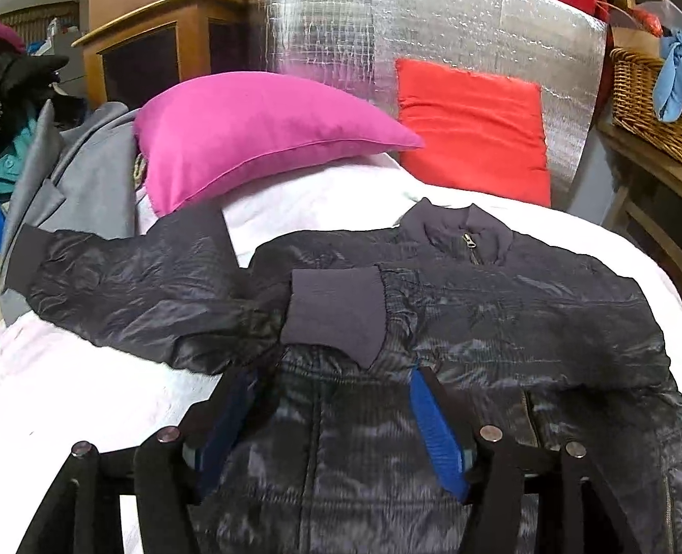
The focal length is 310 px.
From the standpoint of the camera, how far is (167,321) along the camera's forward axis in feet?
0.687

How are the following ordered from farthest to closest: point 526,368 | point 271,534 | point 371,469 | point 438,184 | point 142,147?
point 438,184
point 142,147
point 526,368
point 371,469
point 271,534

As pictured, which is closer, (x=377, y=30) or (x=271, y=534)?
(x=271, y=534)

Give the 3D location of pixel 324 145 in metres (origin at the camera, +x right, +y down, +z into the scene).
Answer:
(-0.020, -0.174, 0.385)

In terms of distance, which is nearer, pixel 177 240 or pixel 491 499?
pixel 491 499

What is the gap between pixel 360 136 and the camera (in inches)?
15.60

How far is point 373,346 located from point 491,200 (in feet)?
1.459

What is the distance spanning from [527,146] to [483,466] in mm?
786

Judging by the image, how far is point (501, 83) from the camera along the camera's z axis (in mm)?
626

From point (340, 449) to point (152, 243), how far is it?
0.280m

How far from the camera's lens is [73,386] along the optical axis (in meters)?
0.206

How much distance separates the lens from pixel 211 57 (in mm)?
591

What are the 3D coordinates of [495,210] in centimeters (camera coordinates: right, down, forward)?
(27.7, -12.0, 49.9)

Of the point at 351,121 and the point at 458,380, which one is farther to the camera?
the point at 351,121

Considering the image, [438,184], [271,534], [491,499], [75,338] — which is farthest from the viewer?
[438,184]

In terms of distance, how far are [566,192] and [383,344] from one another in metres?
0.959

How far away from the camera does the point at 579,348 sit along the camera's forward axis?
22.5 centimetres

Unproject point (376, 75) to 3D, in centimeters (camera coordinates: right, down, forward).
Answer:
(10.3, -55.5, 72.6)

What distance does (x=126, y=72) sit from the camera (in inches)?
21.87

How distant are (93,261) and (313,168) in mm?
340

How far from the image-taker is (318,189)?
439 millimetres

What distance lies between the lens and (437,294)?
0.910 feet

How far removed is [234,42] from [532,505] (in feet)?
3.416
